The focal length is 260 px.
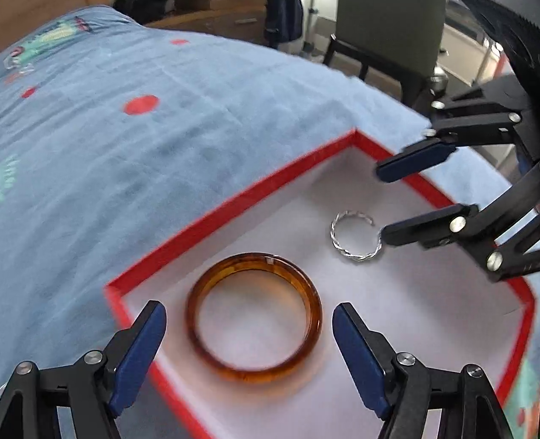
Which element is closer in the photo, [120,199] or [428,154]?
[428,154]

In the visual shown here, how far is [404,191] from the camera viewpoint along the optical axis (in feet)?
0.602

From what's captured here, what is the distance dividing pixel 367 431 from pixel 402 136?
0.274m

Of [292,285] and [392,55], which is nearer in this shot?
[292,285]

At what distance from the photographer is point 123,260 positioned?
149 mm

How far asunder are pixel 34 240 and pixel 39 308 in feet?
0.207

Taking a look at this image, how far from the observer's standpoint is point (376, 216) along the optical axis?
19.0 centimetres

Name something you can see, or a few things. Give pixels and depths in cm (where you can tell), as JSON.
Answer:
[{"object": "amber bangle", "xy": [254, 320]}, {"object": "bed", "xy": [73, 158], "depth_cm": 20.6}, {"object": "red-rimmed tray", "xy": [227, 207], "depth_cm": 14.2}]

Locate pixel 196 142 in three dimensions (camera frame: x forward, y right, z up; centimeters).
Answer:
(22.0, -6.5, 7.0)

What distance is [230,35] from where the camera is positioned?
51.24 inches

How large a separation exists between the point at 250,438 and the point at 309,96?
31.8cm

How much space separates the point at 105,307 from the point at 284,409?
0.391 feet

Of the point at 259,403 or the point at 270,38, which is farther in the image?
the point at 270,38

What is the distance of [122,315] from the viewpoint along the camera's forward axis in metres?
0.104

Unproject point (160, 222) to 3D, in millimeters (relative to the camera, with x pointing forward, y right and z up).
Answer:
(169, -75, -2)

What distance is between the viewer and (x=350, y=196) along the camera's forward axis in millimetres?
196

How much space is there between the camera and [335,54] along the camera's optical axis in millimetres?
881

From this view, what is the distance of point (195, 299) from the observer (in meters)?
0.133
